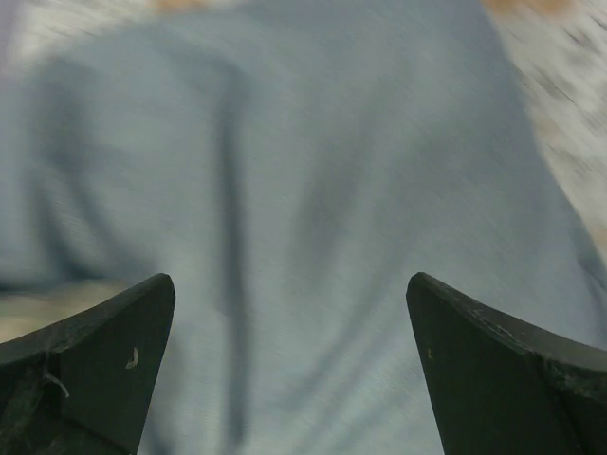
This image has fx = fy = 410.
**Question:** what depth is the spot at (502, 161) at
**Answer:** 0.287 meters

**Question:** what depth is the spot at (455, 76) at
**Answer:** 0.292 meters

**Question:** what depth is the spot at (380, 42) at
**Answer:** 0.301 meters

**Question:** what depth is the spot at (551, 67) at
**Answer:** 0.330 meters

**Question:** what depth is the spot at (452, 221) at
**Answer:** 0.275 meters

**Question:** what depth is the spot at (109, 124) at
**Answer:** 0.339 meters

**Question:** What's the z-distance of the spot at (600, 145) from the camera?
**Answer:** 0.316 meters

